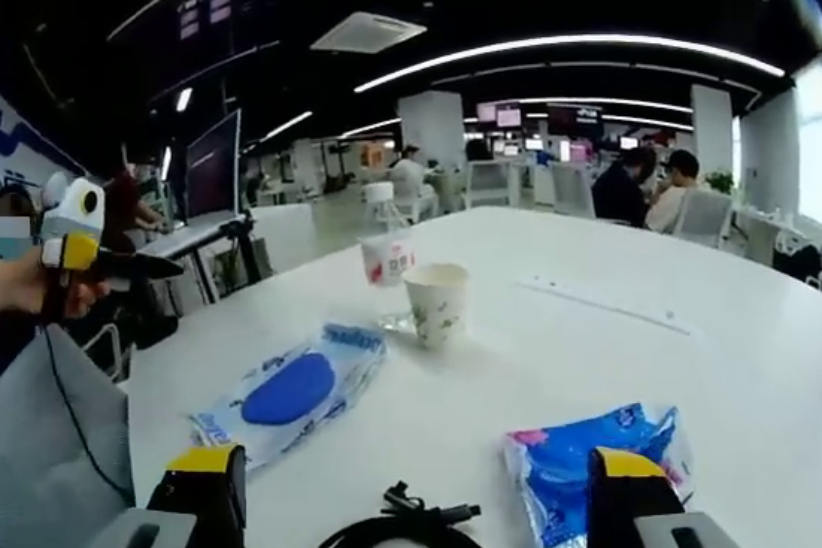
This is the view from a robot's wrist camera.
If a horizontal line sweeps down the photo from its top edge, which would it touch first, the paper cup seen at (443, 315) or the small blue tissue packet seen at (545, 460)?
The paper cup
Someone ordered these by distance from the lens, farthest first: the paper cup, then the small blue tissue packet seen at (545, 460). Is that wrong or correct?
Correct
Between the small blue tissue packet seen at (545, 460) and the image centre, which has the smaller pixel x-coordinate, the object or the centre?
The centre
